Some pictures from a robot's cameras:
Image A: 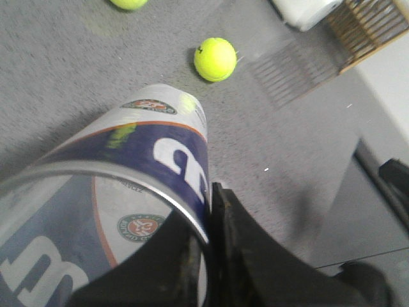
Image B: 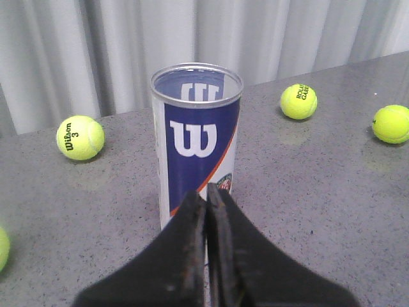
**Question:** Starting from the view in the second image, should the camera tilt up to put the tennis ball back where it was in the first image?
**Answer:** no

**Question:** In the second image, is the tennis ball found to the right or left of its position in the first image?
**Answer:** left

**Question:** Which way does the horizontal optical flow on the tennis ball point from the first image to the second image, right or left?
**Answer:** left

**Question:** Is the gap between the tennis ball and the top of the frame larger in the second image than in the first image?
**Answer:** yes

